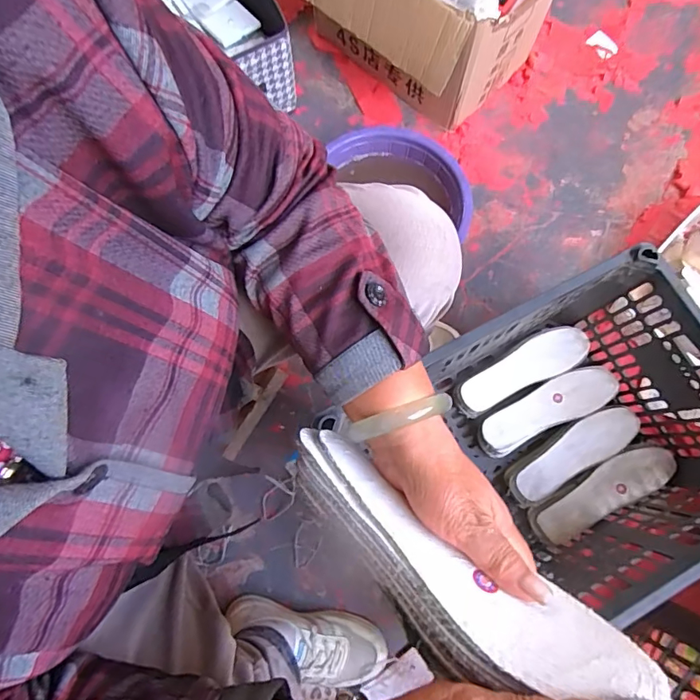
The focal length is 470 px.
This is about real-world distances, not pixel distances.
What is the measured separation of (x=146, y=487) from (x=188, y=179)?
16.7 cm

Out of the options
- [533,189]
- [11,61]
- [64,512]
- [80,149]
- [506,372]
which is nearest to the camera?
[11,61]

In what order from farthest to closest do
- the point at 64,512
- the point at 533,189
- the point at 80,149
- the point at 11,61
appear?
the point at 533,189 > the point at 64,512 > the point at 80,149 > the point at 11,61

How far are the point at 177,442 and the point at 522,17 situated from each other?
2.899 ft

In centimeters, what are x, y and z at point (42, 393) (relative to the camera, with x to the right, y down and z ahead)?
(-11.4, 1.6, 17.7)

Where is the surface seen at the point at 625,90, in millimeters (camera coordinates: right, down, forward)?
(594, -560, 984)

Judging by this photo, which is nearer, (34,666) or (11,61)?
(11,61)

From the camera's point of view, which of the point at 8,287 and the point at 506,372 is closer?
the point at 8,287

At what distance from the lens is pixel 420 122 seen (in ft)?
3.221

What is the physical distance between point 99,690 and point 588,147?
1.099m

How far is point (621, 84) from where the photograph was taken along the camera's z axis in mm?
987

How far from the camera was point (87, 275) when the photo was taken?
0.208 meters

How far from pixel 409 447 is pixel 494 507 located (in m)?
0.063

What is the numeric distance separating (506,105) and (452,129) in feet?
0.445

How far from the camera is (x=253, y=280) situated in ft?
1.120

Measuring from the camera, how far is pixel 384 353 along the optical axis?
313 mm

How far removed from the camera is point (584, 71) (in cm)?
98.8

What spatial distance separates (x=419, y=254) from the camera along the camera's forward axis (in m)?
0.376

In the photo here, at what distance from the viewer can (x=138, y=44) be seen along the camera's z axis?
7.25 inches

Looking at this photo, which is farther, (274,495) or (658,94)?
(658,94)

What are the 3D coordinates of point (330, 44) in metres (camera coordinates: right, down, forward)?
(-0.042, -0.668, 1.004)

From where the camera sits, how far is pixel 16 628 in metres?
0.222

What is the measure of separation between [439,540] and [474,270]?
676 mm
